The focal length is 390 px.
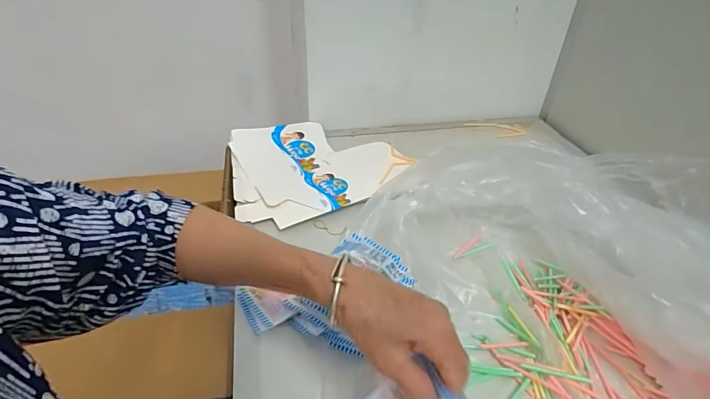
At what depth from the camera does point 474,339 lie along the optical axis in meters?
0.419

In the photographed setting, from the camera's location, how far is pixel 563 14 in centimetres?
77.6

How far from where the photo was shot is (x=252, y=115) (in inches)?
39.55

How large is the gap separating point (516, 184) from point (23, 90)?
1097 millimetres

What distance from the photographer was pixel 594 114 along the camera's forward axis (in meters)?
0.920

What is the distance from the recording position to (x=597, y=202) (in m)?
0.434

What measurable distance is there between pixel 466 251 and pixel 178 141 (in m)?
0.871

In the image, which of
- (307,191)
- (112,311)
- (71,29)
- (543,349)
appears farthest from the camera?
(71,29)

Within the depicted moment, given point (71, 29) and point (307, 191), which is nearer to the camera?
point (307, 191)

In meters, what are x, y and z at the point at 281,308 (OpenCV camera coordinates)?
(-0.079, 0.118, 0.425)

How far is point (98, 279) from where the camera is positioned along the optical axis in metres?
0.283

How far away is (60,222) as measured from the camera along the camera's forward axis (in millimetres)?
237

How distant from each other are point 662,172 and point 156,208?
50.3 cm

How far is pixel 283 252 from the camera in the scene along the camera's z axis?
0.994 feet

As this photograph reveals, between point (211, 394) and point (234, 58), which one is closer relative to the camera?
point (211, 394)

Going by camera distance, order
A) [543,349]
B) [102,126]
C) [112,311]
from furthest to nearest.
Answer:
[102,126] > [543,349] > [112,311]

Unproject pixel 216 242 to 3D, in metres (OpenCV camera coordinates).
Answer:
(-0.112, 0.035, 0.318)

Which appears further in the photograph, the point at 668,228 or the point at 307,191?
the point at 307,191

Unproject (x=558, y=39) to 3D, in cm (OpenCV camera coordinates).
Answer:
(42.2, -33.3, 81.8)

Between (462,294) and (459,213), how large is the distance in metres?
0.128

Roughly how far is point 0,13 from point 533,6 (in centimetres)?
108.0

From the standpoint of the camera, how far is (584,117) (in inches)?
36.61

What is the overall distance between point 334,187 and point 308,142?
0.138 metres
